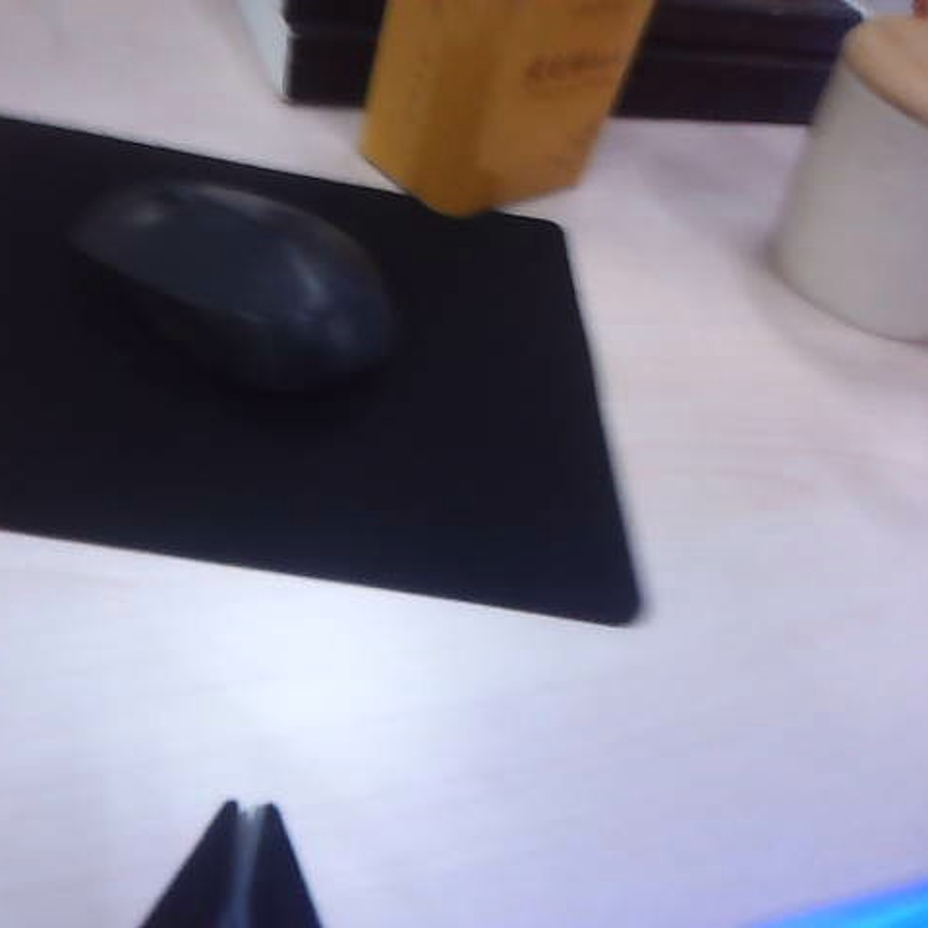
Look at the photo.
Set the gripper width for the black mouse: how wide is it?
5 centimetres.
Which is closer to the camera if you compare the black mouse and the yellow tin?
The black mouse.
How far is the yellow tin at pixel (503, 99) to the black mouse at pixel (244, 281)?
13 centimetres.
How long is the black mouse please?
9 centimetres.
